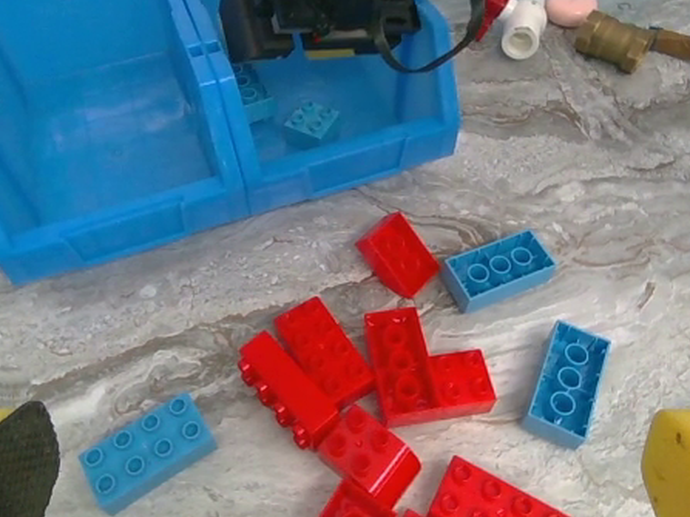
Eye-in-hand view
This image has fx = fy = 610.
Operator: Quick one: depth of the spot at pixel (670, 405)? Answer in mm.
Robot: It's about 358 millimeters away.
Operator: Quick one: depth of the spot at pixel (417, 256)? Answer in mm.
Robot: It's about 392 millimeters away.
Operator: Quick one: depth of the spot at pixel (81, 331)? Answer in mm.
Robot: It's about 381 millimeters away.
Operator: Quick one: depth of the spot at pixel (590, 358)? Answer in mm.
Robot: It's about 353 millimeters away.
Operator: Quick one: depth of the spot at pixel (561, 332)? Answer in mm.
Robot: It's about 364 millimeters away.
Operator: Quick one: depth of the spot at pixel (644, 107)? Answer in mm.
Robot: It's about 498 millimeters away.
